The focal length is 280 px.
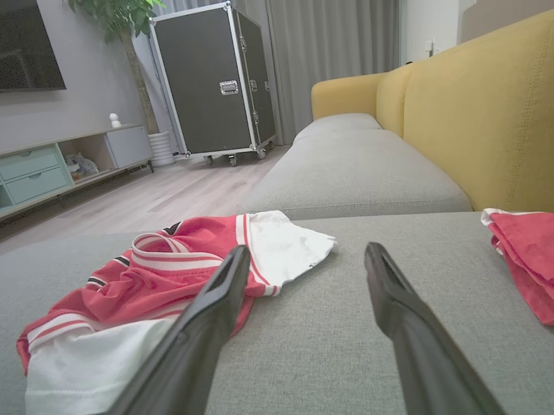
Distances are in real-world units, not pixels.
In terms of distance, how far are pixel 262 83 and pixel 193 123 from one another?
34.54 inches

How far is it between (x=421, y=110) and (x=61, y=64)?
9.782 feet

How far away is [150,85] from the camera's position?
3525mm

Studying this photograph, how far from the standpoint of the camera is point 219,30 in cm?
247.1

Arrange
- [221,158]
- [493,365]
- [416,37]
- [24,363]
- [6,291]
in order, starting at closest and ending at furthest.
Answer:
1. [493,365]
2. [24,363]
3. [6,291]
4. [416,37]
5. [221,158]

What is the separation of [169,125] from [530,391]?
13.712 ft

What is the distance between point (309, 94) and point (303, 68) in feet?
0.978

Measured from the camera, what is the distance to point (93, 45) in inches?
117.18

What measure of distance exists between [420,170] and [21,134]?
9.262 feet

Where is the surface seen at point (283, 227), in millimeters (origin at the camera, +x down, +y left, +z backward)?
(27, -9, -379)

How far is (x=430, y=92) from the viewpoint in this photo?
100.9 cm

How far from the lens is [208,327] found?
2.89 inches

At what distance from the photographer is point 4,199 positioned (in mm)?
1877

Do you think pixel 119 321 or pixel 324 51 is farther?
pixel 324 51

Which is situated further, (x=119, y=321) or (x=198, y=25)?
(x=198, y=25)

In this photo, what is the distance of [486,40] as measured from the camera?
0.648 metres

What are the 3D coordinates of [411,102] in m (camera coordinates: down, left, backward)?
(-0.495, -0.635, -1.324)

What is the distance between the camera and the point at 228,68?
8.428ft

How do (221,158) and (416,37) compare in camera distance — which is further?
(221,158)

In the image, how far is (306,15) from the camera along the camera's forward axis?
329.3 centimetres

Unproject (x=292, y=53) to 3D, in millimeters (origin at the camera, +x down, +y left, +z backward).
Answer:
(-1795, -186, -3448)

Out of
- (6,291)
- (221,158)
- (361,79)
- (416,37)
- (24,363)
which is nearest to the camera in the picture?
(24,363)

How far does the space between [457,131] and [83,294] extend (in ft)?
2.820
